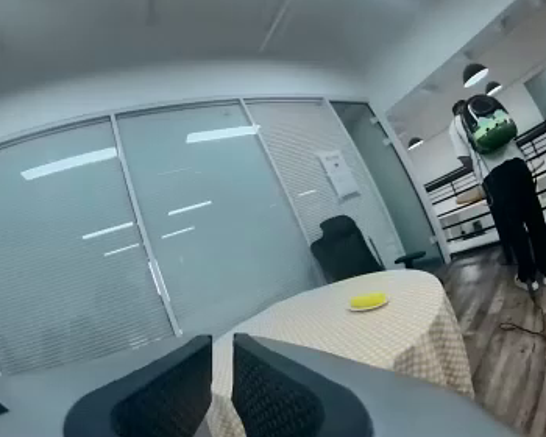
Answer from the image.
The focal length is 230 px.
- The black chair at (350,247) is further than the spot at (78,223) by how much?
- 0.70 m
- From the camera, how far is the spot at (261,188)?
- 1.75 m
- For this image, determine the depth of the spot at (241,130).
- 1.84 m
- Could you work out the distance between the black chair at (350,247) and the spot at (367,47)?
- 2.76 m
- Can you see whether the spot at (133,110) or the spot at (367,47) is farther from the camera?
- The spot at (367,47)
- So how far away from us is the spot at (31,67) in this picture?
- 1.10 m
